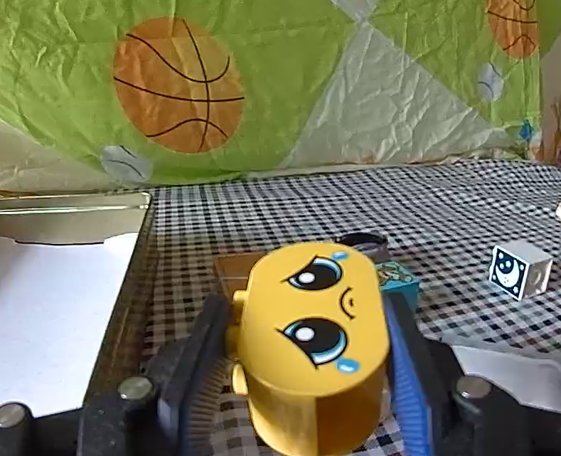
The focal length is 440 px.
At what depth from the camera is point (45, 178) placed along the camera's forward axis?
47.9 cm

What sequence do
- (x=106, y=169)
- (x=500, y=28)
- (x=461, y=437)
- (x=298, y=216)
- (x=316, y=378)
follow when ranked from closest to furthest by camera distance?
1. (x=461, y=437)
2. (x=316, y=378)
3. (x=298, y=216)
4. (x=106, y=169)
5. (x=500, y=28)

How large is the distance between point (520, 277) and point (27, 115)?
519 mm

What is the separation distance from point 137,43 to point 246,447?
1.384ft

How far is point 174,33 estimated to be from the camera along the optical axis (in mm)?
445

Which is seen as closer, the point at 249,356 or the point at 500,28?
the point at 249,356

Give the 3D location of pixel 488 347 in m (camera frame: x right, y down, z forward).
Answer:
(0.114, 0.068, 0.215)

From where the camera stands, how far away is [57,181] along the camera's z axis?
1.594ft

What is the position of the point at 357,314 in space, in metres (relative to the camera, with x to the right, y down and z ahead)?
(0.020, 0.023, 0.110)

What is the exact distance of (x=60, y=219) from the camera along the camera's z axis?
0.352 meters

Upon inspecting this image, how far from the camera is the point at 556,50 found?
677 mm

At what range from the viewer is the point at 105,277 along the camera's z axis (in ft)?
1.030

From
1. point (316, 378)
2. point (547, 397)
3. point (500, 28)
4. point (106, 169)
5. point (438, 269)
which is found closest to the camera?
point (316, 378)

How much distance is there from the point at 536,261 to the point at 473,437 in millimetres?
260

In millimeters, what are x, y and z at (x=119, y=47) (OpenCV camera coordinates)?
(-181, -196, 430)

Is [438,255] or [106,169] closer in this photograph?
[438,255]

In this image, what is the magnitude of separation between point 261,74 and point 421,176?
0.853 ft

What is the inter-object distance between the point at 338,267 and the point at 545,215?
1.437ft

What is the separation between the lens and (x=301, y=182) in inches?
22.01

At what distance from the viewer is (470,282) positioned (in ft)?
1.039

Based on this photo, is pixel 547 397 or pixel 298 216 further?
pixel 298 216

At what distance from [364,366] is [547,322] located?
0.762 feet

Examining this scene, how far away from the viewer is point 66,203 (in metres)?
0.350
